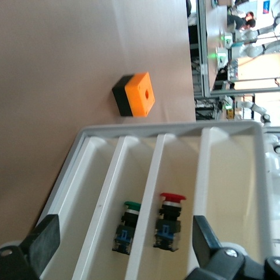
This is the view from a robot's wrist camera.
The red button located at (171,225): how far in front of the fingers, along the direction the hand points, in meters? 0.149 m in the pointing direction.
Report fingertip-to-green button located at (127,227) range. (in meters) Approximately 0.197 m.
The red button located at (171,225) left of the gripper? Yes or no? no
